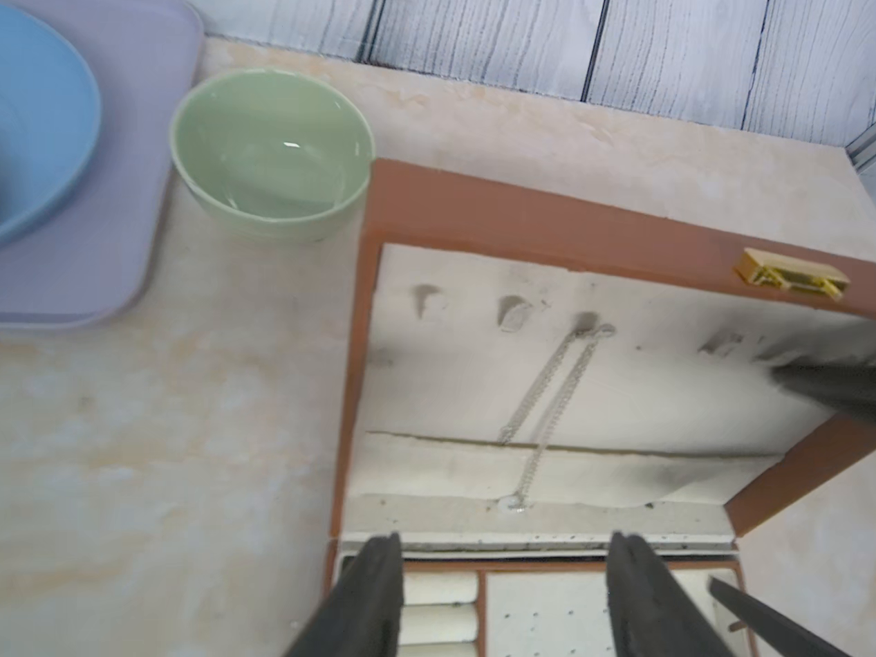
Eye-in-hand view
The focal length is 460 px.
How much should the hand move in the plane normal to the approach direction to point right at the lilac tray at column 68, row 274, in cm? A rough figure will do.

24 cm to the left, then 3 cm down.

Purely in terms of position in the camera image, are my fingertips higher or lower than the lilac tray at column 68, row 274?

Lower.

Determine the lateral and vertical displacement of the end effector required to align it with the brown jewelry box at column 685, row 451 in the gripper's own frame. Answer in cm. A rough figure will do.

9 cm to the right, then 8 cm down.

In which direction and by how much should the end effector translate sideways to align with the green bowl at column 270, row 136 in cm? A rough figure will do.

15 cm to the left.

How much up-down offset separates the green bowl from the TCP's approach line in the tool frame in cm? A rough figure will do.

3 cm up.

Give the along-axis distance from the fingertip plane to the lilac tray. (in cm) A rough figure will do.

17 cm.

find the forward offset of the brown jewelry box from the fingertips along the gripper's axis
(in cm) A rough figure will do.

10 cm.

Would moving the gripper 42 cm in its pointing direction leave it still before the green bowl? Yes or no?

No.

